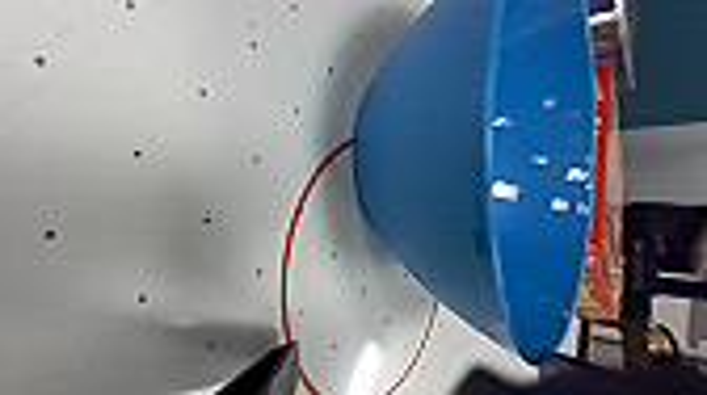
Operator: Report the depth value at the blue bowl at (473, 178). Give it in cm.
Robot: approximately 10.3 centimetres
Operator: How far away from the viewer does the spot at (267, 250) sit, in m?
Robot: approximately 0.128 metres
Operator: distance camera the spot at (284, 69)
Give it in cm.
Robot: approximately 13.1 centimetres
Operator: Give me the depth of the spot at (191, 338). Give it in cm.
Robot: approximately 10.9 centimetres
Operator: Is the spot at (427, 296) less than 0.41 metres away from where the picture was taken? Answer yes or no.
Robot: yes
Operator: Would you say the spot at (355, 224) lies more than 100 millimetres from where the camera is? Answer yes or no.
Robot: yes
